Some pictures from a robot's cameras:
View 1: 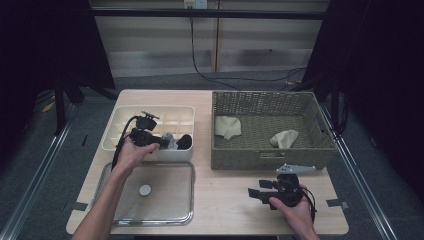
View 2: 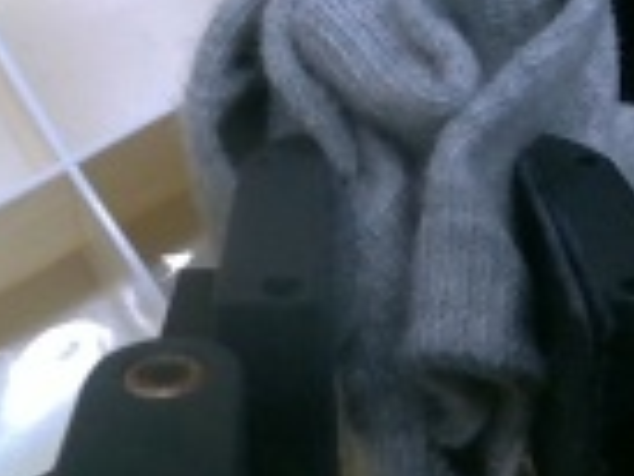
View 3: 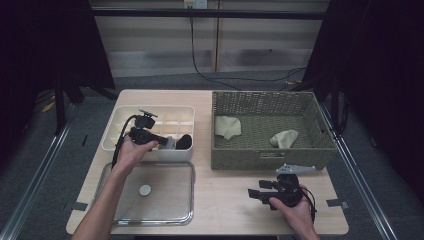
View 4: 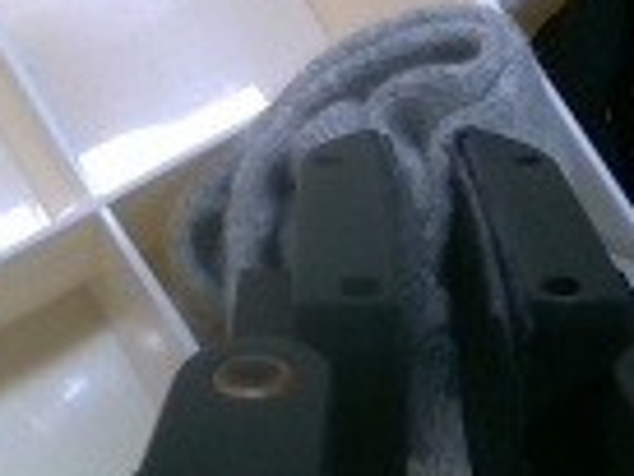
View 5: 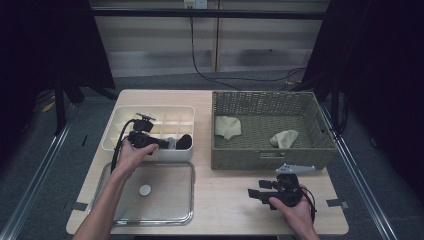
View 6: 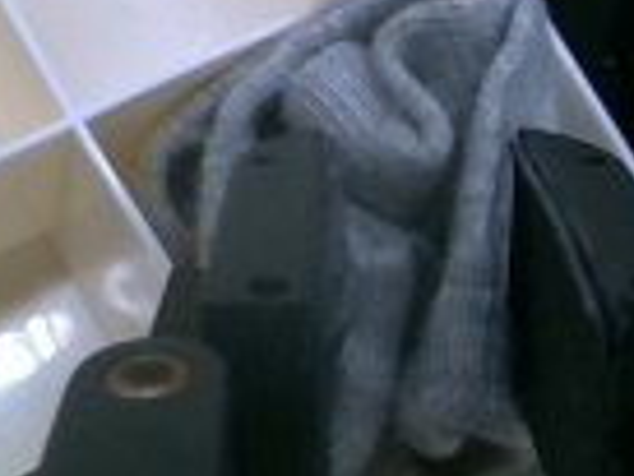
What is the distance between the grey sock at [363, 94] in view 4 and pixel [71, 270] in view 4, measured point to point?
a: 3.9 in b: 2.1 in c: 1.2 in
b

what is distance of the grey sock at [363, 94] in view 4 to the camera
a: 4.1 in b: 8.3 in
a

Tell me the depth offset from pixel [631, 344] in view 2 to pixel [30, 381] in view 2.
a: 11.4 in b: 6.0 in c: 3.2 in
c

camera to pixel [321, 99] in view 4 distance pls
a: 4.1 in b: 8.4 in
a

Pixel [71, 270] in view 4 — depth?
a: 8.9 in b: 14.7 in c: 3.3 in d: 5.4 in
d

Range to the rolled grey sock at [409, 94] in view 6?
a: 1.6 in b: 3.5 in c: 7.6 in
b

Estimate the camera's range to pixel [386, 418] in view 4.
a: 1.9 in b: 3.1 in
b

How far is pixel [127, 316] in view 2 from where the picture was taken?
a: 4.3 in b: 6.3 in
b

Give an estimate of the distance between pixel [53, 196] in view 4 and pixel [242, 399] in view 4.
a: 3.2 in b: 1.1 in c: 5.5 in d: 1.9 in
a

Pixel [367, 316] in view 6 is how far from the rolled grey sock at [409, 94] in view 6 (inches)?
0.8 in

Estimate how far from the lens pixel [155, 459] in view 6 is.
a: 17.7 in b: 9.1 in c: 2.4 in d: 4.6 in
c

